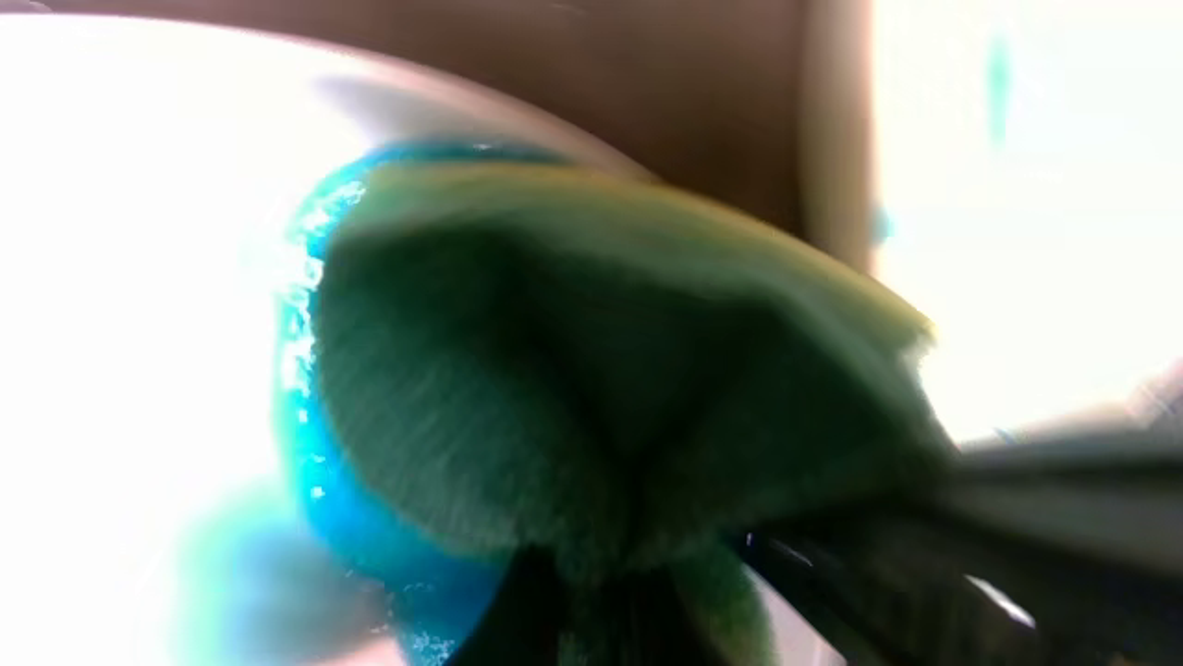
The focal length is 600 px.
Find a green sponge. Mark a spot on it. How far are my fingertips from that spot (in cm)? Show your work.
Where the fingertips would meet: at (587, 547), depth ≈ 9.5 cm
Green sponge: at (618, 378), depth ≈ 9.4 cm
Forward = object depth - fingertip depth = 9.4 - 9.5 = -0.1 cm
Right of the fingertips ≈ 0.5 cm
Down from the fingertips ≈ -2.7 cm
Total distance = √(forward² + right² + down²) = √((-0.1)² + 0.5² + (-2.7)²) = 2.7 cm
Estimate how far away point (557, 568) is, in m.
0.08
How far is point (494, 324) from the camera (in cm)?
9.7
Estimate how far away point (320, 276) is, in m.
0.10
